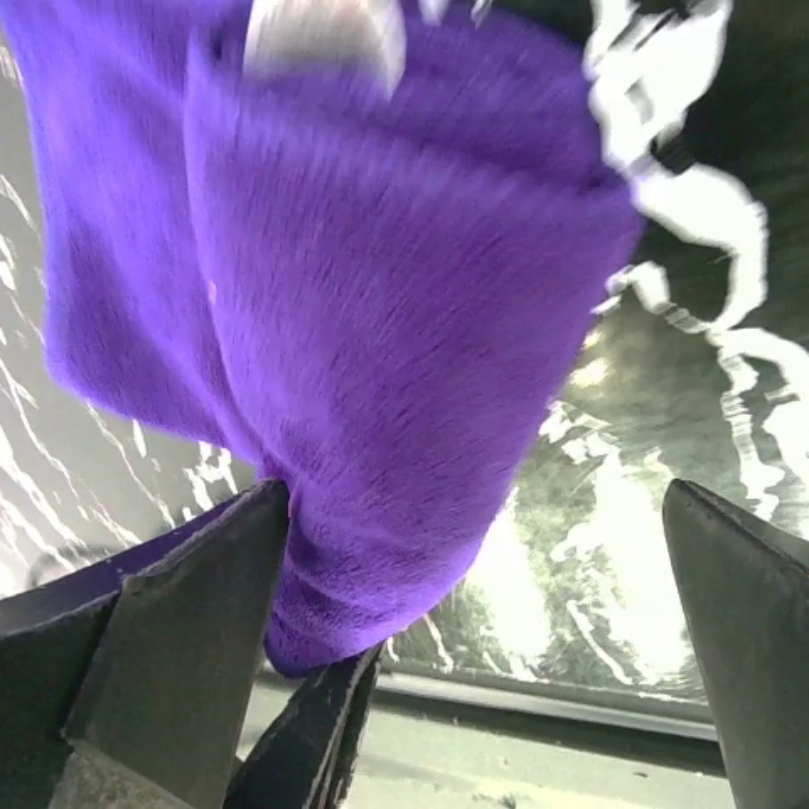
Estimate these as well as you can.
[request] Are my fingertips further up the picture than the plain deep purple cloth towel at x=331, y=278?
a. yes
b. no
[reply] b
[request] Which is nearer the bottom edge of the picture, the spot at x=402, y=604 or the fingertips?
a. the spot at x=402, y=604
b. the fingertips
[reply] a
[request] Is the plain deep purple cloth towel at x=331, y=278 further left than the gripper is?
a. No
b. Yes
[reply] b
